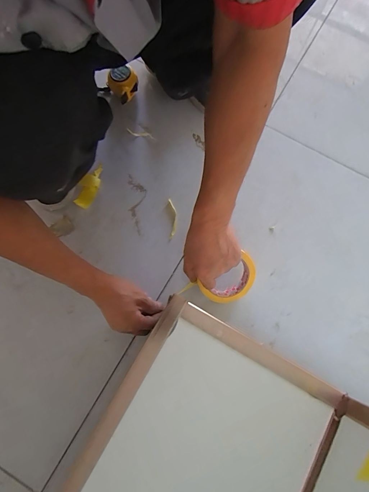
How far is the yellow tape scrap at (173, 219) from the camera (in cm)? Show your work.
Edges: (169, 198), (171, 239)
Physical size ≈ 8.1 cm
Apparent size = √((171 − 169)² + (239 − 198)²) = 41 px
Focal length ≈ 280 px
Depth = focal length × physical size ÷ apparent size = 280 × 8.1 ÷ 41 = 55.3 cm
